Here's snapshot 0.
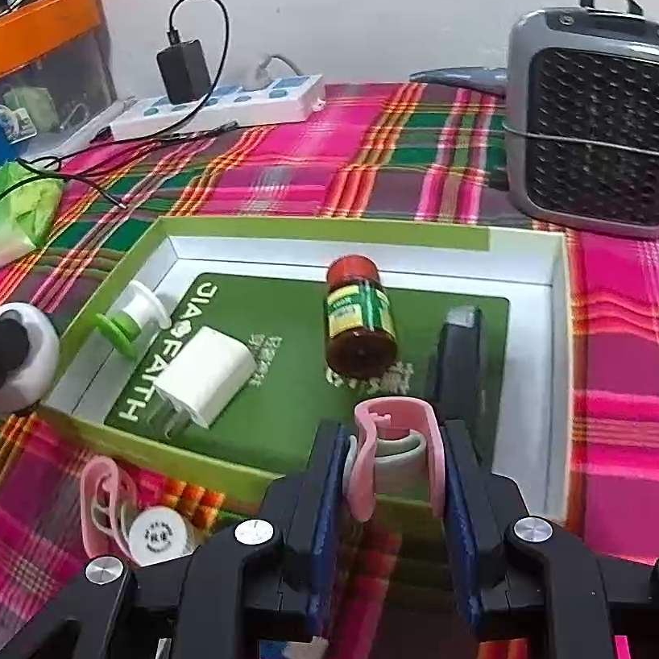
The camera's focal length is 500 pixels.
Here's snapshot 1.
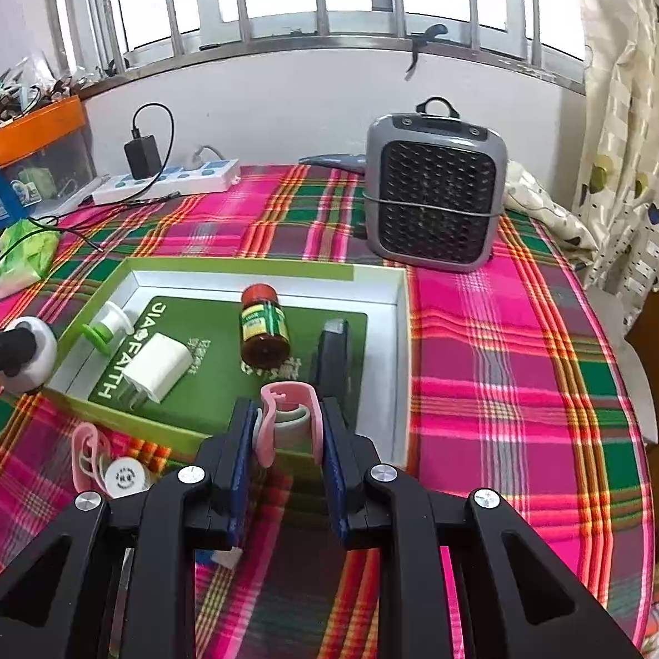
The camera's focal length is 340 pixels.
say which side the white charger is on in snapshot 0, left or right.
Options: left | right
left
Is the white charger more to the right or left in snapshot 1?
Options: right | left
left
